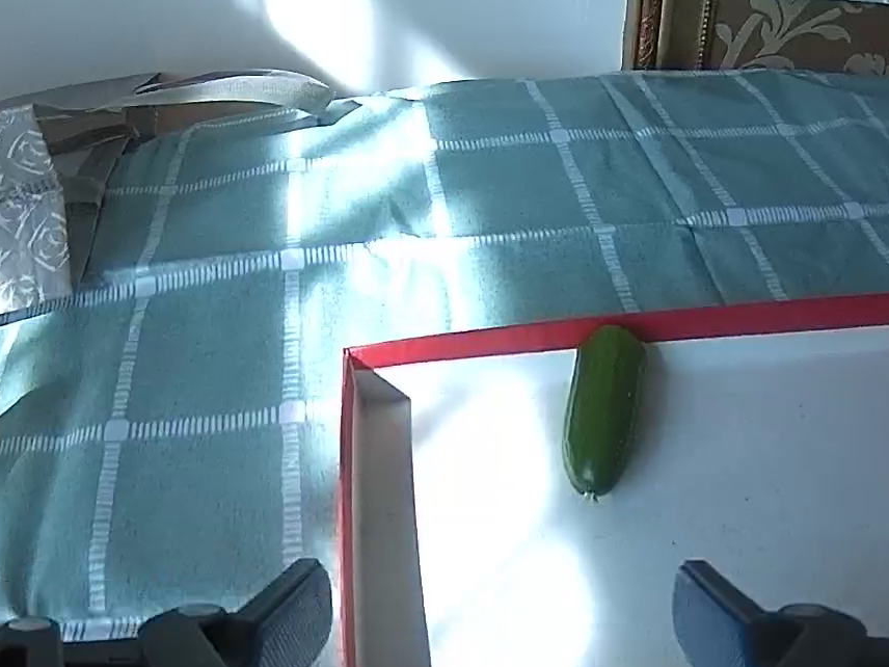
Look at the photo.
Prompt: Does the width of the dark green cucumber fall short of 2 inches?
(a) Yes
(b) No
Response: a

Prompt: Right or left? Which way must the dark green cucumber be moved for it to appear horizontally centred in the photo?
(a) right
(b) left
Response: b

